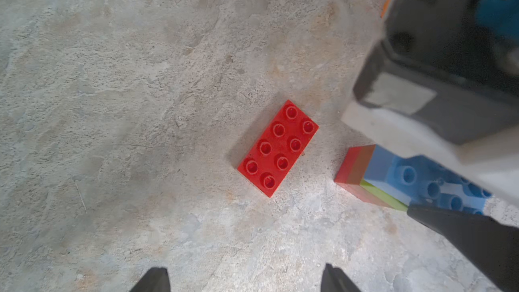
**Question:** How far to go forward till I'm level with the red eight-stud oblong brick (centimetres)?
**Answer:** ~10.0 cm

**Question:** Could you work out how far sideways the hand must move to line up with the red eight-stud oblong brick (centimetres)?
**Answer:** 1.8 cm right

